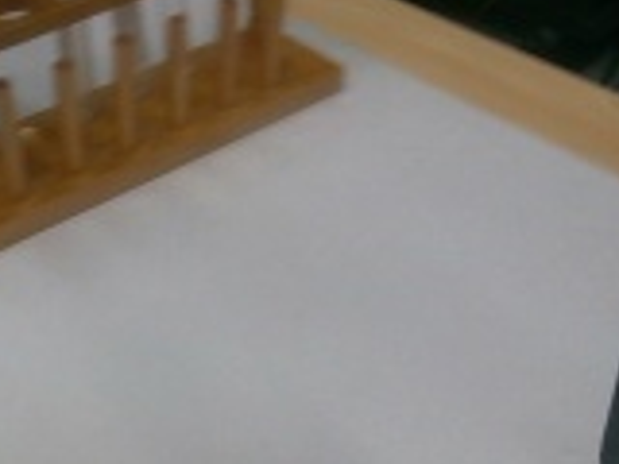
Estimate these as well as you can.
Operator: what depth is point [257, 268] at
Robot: It's roughly 365 mm from the lens.
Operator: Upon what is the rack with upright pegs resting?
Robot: On a flat, whitish surface.
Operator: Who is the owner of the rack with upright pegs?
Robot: This cannot be determined from the photo.
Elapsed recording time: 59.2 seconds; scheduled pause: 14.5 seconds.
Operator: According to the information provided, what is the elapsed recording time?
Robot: 59.2 seconds.
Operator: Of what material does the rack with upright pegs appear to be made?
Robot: The rack appears to be made of wood.
